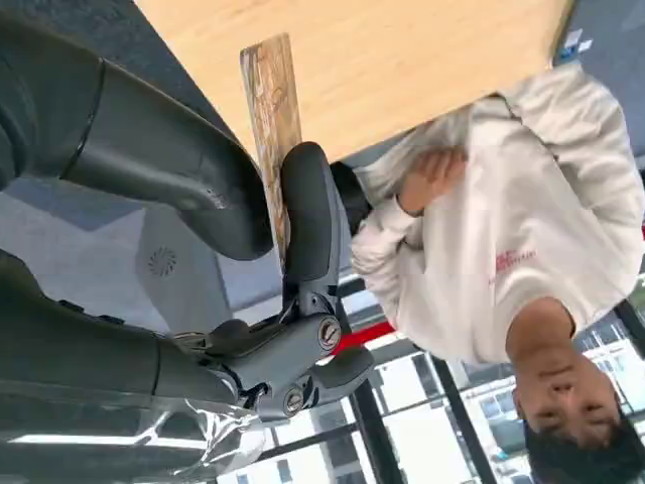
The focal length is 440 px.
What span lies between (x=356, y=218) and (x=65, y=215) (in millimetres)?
1293

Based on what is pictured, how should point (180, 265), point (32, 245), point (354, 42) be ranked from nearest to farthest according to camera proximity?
point (354, 42) → point (180, 265) → point (32, 245)

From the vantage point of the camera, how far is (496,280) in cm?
90.4

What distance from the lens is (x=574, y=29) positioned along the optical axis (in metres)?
0.553

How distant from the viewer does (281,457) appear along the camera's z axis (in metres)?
3.678

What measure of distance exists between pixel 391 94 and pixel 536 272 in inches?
20.54

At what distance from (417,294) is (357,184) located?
281mm

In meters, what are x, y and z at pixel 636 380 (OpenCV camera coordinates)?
(2.252, 0.999, 3.244)

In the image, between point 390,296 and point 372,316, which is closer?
point 390,296

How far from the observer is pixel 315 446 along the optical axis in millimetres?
3643

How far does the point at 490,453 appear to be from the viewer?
328.7 centimetres

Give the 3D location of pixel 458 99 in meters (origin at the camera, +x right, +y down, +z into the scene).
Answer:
(0.188, -0.199, 0.620)

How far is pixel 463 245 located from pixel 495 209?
3.80 inches

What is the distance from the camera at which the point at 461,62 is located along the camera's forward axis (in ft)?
1.810

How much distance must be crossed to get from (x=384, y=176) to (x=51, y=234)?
1510 millimetres

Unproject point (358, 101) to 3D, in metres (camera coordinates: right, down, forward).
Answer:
(0.044, -0.176, 0.551)

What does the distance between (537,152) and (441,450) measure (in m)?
3.087

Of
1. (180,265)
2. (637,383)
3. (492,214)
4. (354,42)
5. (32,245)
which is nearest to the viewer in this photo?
(354,42)

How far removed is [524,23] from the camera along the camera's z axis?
52.7 cm

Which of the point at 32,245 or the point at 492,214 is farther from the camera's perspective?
the point at 32,245

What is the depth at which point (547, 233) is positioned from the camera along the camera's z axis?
879 mm

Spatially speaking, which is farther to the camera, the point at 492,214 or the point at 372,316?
the point at 372,316

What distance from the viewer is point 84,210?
1688 millimetres
